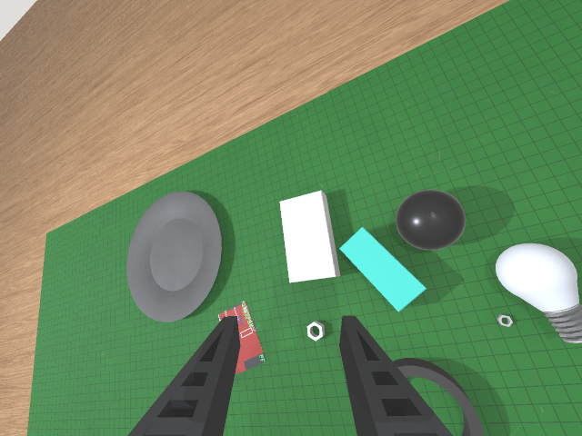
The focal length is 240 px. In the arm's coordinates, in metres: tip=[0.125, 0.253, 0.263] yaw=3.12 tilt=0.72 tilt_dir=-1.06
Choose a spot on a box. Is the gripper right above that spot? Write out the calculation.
Box: at (382, 269)
Going straight down, the gripper lands at: (367, 286)
Gap right in the image ≈ 0.021 m
Gap up in the image ≈ 0.020 m
Image right, in the arm's axes = (cos(yaw), sin(yaw)) = (cos(3.12), sin(3.12)) = (-1.000, 0.022)
Image up, in the arm's axes = (-sin(yaw), cos(yaw)) = (-0.022, -1.000)
Move = gap right · image right + gap up · image up = 0.021 · (-1.000, 0.022) + 0.020 · (-0.022, -1.000) = (-0.021, -0.020) m
New position = tip + move = (0.125, 0.253) + (-0.021, -0.020) = (0.104, 0.233) m
Length of the move = √((-0.021)² + (-0.020)²) = 0.029 m
Lined up (within 0.02 m)? 0.029 ≥ 0.02, so no
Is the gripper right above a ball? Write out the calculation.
Ball: at (430, 220)
Going straight down, the gripper lands at: (367, 286)
Gap right in the image ≈ 0.068 m
Gap up in the image ≈ 0.065 m
Image right, in the arm's axes = (cos(yaw), sin(yaw)) = (cos(3.12), sin(3.12)) = (-1.000, 0.022)
Image up, in the arm's axes = (-sin(yaw), cos(yaw)) = (-0.022, -1.000)
Move = gap right · image right + gap up · image up = 0.068 · (-1.000, 0.022) + 0.065 · (-0.022, -1.000) = (-0.069, -0.064) m
New position = tip + move = (0.125, 0.253) + (-0.069, -0.064) = (0.056, 0.189) m
Length of the move = √((-0.069)² + (-0.064)²) = 0.094 m
Lined up (within 0.02 m)? 0.094 ≥ 0.02, so no
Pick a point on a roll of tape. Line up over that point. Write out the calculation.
Roll of tape: at (446, 382)
Going straight down, the gripper lands at: (367, 286)
Gap right in the image ≈ 0.070 m
Gap up in the image ≈ -0.085 m
Image right, in the arm's axes = (cos(yaw), sin(yaw)) = (cos(3.12), sin(3.12)) = (-1.000, 0.022)
Image up, in the arm's axes = (-sin(yaw), cos(yaw)) = (-0.022, -1.000)
Move = gap right · image right + gap up · image up = 0.070 · (-1.000, 0.022) + (-0.085) · (-0.022, -1.000) = (-0.068, 0.087) m
New position = tip + move = (0.125, 0.253) + (-0.068, 0.087) = (0.057, 0.340) m
Length of the move = √((-0.068)² + 0.087²) = 0.110 m
Lined up to begin with (within 0.02 m)? 0.110 ≥ 0.02, so no
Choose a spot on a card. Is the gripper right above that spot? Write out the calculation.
Card: at (247, 336)
Going straight down, the gripper lands at: (367, 286)
Gap right in the image ≈ -0.169 m
Gap up in the image ≈ -0.075 m
Image right, in the arm's axes = (cos(yaw), sin(yaw)) = (cos(3.12), sin(3.12)) = (-1.000, 0.022)
Image up, in the arm's axes = (-sin(yaw), cos(yaw)) = (-0.022, -1.000)
Move = gap right · image right + gap up · image up = -0.169 · (-1.000, 0.022) + (-0.075) · (-0.022, -1.000) = (0.171, 0.071) m
New position = tip + move = (0.125, 0.253) + (0.171, 0.071) = (0.296, 0.324) m
Length of the move = √(0.171² + 0.071²) = 0.185 m
Lined up (within 0.02 m)? 0.185 ≥ 0.02, so no
